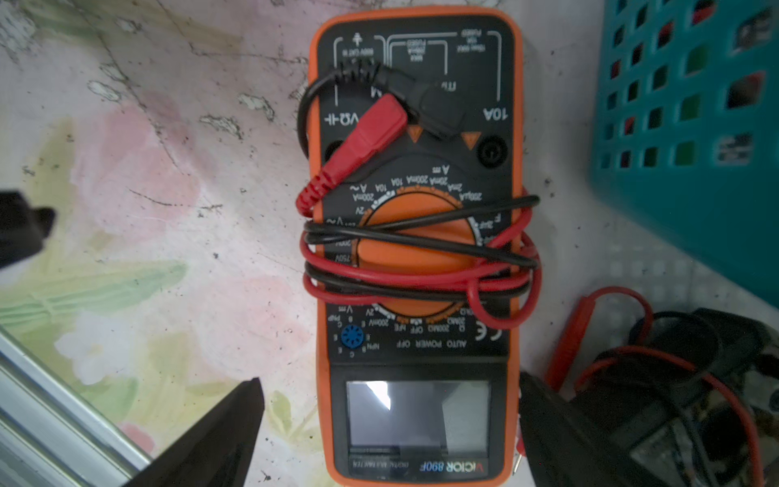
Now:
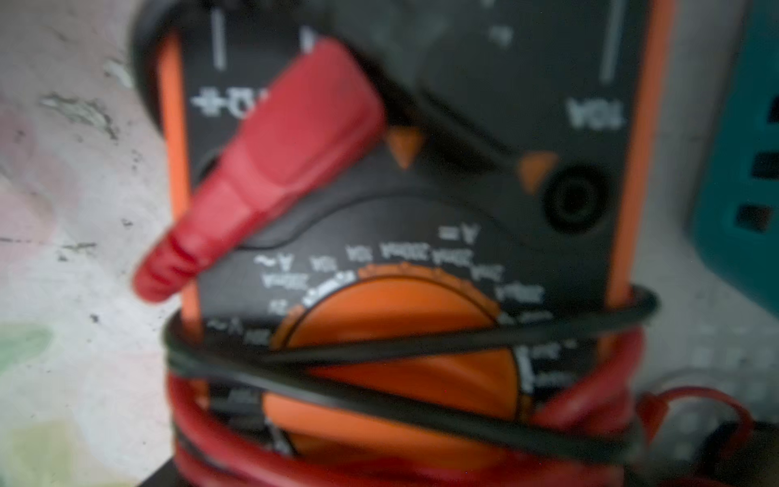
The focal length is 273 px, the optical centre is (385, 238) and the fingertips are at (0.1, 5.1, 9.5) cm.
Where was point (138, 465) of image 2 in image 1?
[233, 366]
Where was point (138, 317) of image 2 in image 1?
[244, 253]
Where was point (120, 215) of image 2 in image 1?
[239, 185]
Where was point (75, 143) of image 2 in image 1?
[217, 143]
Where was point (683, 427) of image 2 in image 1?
[612, 323]
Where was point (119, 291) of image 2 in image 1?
[233, 236]
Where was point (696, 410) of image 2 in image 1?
[619, 310]
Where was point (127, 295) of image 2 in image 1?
[238, 238]
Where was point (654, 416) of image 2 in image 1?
[586, 309]
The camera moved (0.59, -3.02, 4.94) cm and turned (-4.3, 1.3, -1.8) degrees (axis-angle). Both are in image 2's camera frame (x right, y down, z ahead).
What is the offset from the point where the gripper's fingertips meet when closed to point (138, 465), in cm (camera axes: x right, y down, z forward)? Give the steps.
Match in image 1: (233, 366)
Lens distortion: small
With the camera's turn undone = (233, 366) rotated by (4.3, -1.3, 1.8) degrees = (226, 339)
Parallax in y = 339 - 465 = -126 px
Pixels from centre = 339 - 238 = 101 px
Depth = (focal length * move down - pixels from centre * move ahead) / parallax = (273 * (-3.02) - 101 * 4.94) / (-126) = (-824.46 - 498.94) / (-126) = -1323.4 / (-126) = 10.5 cm
Right of the camera ≈ -9.5 cm
Down from the camera ≈ 8.2 cm
From the fingertips = (right, down, depth) - fingertips = (-9.5, 8.2, 10.5) - (0.1, 5.1, 9.5) = (-9.6, 3.1, 1.0) cm
Between the fingers? no
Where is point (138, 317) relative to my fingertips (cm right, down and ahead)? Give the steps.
Match in image 1: (244, 253)
Lens distortion: small
With the camera's turn undone = (244, 253) rotated by (4.3, -1.3, 1.8) degrees = (236, 228)
Parallax in x = 236 - 138 = 98 px
Pixels from centre = 236 - 385 = -149 px
Depth = (focal length * move right - pixels from centre * move ahead) / parallax = (273 * 0.59 - (-149) * 4.94) / 98 = (161.07 - (-736.06)) / 98 = 897.13 / 98 = 9.2 cm
Right of the camera ≈ -8.3 cm
Down from the camera ≈ 2.5 cm
From the fingertips = (right, down, depth) - fingertips = (-8.3, 2.5, 9.2) - (0.1, 5.1, 9.5) = (-8.4, -2.6, -0.3) cm
Between the fingers? no
